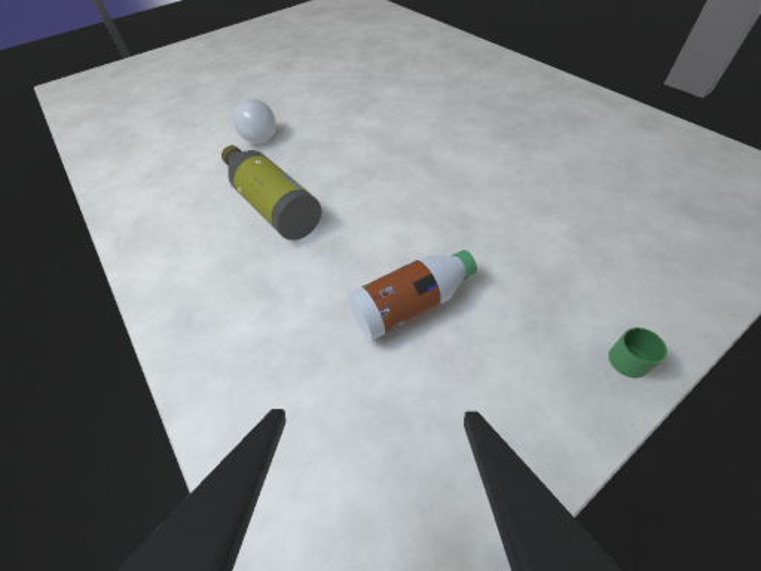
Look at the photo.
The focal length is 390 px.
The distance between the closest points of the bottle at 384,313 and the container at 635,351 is 6 in.
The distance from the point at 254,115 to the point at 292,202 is 9 in.
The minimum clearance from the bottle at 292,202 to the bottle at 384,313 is 5 in.
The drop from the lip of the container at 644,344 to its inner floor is 1 in.
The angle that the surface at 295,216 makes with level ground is 90 deg.
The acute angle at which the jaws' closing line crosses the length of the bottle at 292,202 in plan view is 49 deg.
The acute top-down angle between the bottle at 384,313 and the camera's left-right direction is 30 deg.
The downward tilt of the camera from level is 53 deg.
